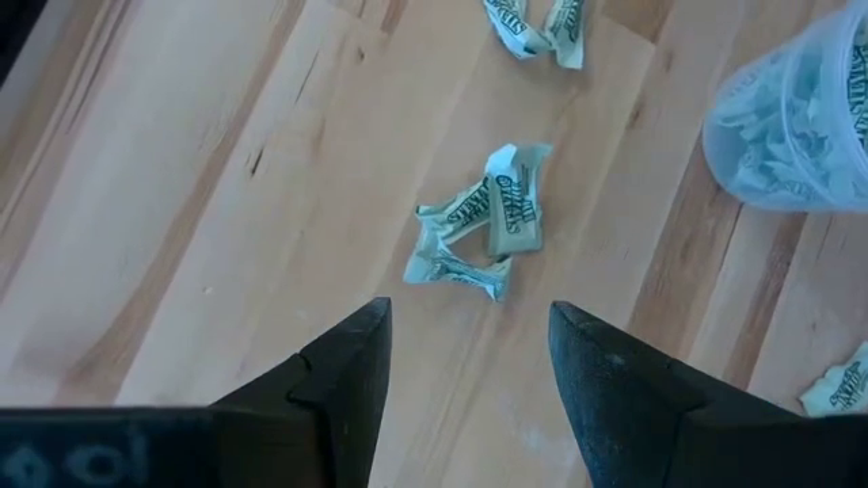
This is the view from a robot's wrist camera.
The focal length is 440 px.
How much should the hand move in the plane at right angles to the fingers to point right at the green-and-white packet located at (513,164)? -> right by 2.5 cm / up by 2.3 cm
Sideways distance, fingertips to the thin white packet located at (836,397)? -> right by 22.8 cm
depth from camera for the green-and-white packet located at (513,164) -> 20.2 cm
Camera frame question: should the TCP go up or down to point at the thin white packet located at (836,397)? -> down
How far in the gripper's pointing direction does the thin white packet located at (836,397) lie beyond the fingertips? -> 11.8 cm
